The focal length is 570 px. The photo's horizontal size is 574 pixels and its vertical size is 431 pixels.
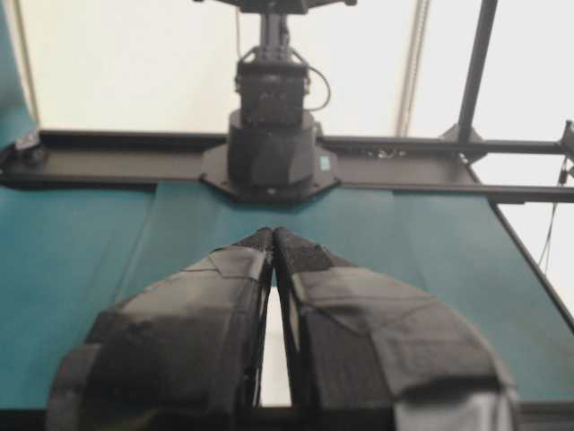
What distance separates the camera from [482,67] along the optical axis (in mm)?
817

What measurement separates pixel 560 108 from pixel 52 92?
3.820 ft

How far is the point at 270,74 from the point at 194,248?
0.217 meters

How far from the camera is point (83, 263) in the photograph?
593 millimetres

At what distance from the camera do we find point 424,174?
2.587 feet

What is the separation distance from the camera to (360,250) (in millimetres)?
620

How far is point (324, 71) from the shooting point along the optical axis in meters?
1.262

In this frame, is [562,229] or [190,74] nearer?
[562,229]

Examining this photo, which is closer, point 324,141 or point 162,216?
point 162,216

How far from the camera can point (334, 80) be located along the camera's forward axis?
4.157 ft

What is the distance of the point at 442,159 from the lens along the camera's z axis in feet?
2.742

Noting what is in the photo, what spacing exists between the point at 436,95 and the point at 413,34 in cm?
14.5

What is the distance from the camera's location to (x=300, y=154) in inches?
28.01

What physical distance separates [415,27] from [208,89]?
1.558 ft

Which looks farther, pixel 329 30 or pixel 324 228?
pixel 329 30

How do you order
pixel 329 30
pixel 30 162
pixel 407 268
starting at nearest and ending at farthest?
pixel 407 268, pixel 30 162, pixel 329 30

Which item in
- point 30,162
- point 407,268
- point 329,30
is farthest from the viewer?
point 329,30

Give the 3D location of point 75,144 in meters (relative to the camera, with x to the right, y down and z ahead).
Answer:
(-0.298, -0.101, 0.848)

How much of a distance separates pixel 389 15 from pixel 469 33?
17.2 centimetres

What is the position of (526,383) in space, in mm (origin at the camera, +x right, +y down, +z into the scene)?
(207, 142, 469)

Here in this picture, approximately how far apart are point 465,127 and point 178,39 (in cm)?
68.7

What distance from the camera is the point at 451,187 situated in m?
0.737

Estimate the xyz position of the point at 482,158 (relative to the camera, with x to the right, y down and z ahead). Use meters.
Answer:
(0.309, -0.080, 0.852)
